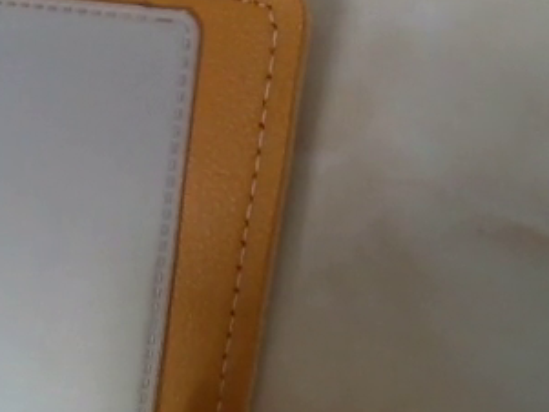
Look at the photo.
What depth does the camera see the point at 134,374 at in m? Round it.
0.09 m

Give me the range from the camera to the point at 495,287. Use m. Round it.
0.09 m

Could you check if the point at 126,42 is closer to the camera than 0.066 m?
no

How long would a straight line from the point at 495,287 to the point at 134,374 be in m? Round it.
0.05 m

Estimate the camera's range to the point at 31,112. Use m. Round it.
0.09 m

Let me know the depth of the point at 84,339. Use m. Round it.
0.09 m

